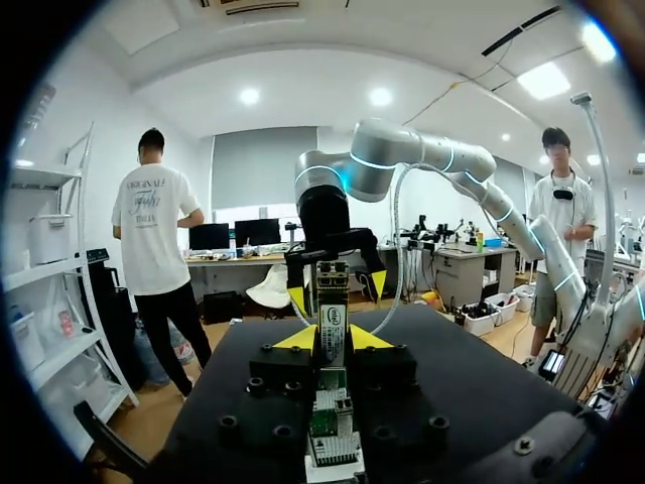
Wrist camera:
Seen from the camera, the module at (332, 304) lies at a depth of 0.09 m.
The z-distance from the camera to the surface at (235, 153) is 2.87 m.
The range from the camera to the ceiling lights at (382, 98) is 2.07 m.
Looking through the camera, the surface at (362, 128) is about 0.35 m away.
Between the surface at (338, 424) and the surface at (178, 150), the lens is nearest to the surface at (338, 424).
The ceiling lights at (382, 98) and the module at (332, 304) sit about 2.75 m from each other.
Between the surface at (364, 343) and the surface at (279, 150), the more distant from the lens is the surface at (279, 150).
